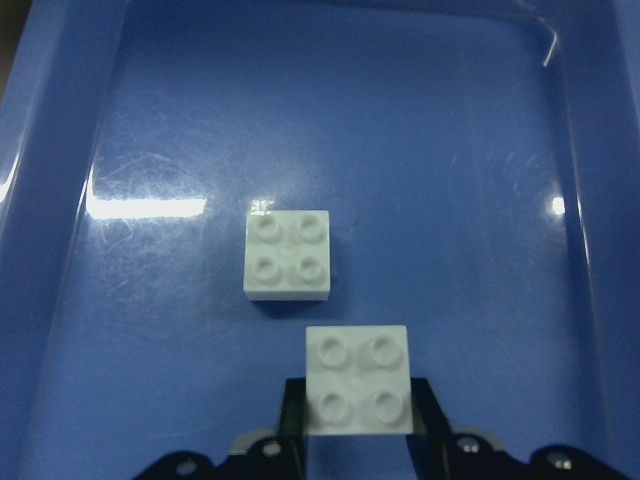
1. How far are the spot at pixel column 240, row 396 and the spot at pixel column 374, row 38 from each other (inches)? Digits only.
7.0
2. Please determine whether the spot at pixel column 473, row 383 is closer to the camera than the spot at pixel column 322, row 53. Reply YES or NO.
YES
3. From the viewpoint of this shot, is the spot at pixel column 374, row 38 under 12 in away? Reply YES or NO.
YES
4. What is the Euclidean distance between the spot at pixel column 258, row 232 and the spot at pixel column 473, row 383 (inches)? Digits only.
4.0
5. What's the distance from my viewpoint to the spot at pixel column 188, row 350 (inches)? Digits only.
7.1
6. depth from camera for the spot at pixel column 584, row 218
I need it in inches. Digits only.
8.0
